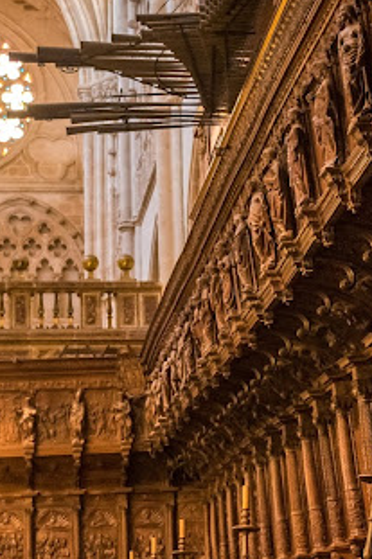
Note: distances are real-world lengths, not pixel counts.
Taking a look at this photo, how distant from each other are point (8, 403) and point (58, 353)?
1602 millimetres

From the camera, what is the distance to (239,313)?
27.0ft

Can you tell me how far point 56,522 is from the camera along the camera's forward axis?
14.6 metres

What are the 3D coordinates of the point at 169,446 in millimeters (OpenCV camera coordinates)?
(-177, 1802, 13558)

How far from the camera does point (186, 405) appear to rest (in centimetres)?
1105

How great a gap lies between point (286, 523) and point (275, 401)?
1.01 metres

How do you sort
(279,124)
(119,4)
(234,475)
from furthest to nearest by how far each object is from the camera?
1. (119,4)
2. (234,475)
3. (279,124)

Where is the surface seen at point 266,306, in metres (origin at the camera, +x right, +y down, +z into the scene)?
(0.47, 0.16, 7.31)

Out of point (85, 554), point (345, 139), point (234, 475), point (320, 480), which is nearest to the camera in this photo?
point (345, 139)

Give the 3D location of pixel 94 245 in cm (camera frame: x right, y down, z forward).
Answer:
(-198, -74, 2692)

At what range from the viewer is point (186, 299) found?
38.1 ft

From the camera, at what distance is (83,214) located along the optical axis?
2941 cm

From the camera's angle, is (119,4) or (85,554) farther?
(119,4)

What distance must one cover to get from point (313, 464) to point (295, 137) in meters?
3.17

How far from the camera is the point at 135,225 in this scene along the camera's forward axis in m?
24.4

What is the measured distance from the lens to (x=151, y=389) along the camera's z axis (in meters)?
13.7

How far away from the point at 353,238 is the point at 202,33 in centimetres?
469

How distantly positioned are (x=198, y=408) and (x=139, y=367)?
12.8 ft

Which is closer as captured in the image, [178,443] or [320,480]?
[320,480]

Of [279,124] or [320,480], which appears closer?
[279,124]

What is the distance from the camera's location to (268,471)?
33.1 ft

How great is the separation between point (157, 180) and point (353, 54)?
45.3 ft

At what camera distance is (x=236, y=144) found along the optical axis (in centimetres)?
842
